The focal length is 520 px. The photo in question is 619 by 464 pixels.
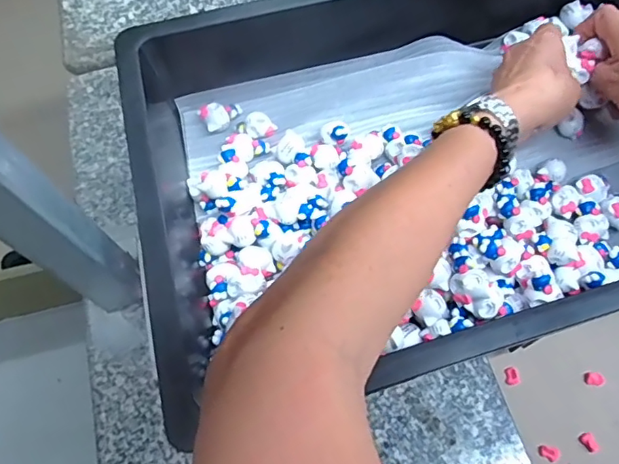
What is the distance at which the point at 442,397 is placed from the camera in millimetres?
372

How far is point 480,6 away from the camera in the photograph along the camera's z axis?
1.590ft

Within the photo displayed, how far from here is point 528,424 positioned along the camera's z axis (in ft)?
1.182

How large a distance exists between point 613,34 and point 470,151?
0.187 m

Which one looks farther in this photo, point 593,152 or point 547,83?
point 593,152

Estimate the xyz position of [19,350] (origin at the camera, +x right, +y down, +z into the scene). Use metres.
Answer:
(-0.499, 0.204, 0.973)

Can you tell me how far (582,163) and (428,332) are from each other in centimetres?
20.9

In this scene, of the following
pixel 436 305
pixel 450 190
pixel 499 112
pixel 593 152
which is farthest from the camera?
pixel 593 152

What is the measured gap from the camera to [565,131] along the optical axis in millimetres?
435

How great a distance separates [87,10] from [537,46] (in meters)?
0.444

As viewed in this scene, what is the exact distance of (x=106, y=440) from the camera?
383 mm

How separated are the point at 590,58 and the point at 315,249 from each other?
30.5cm

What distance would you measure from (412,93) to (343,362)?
307 millimetres

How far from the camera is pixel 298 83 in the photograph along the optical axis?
47.9 cm

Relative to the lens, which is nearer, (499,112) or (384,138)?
(499,112)

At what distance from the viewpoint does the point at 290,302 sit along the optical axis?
0.757 feet

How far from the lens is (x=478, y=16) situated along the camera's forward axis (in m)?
0.490

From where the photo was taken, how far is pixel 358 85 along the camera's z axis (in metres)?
0.461

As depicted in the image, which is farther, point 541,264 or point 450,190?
point 541,264

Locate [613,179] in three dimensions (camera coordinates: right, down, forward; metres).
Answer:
(0.257, -0.045, 0.415)

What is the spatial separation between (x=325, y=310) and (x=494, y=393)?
0.686 ft

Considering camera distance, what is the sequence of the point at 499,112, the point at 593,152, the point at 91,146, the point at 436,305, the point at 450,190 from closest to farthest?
the point at 450,190 → the point at 499,112 → the point at 436,305 → the point at 593,152 → the point at 91,146

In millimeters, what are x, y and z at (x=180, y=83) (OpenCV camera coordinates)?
(-111, -132, 468)
